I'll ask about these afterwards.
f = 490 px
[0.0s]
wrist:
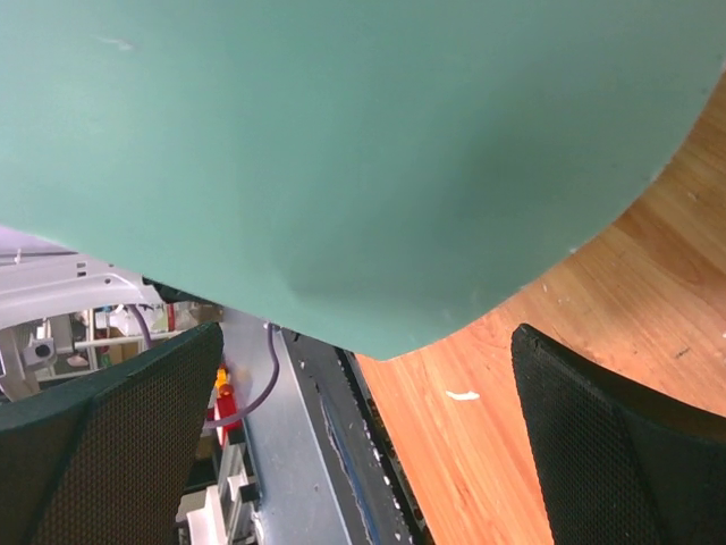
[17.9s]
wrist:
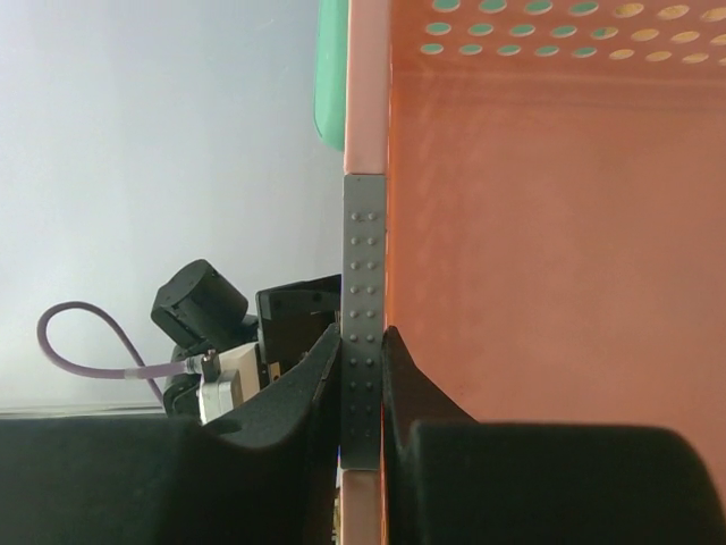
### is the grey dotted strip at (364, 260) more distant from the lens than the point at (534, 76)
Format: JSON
{"result": false}

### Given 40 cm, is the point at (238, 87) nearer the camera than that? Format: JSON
{"result": false}

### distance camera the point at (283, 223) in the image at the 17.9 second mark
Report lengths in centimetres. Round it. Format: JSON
{"result_cm": 80}

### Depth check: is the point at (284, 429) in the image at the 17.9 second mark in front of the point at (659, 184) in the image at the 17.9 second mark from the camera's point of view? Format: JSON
{"result": true}

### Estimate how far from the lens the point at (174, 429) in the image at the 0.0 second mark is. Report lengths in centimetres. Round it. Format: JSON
{"result_cm": 12}

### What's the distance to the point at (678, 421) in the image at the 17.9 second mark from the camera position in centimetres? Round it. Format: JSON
{"result_cm": 21}

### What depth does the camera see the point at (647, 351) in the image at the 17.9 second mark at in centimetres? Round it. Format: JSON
{"result_cm": 21}

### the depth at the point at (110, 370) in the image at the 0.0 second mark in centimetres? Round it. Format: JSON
{"result_cm": 10}

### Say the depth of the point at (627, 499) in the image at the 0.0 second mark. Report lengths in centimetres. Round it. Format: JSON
{"result_cm": 8}

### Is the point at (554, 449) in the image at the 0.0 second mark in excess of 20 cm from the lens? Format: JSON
{"result": false}

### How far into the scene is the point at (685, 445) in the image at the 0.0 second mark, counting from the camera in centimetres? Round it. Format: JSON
{"result_cm": 6}

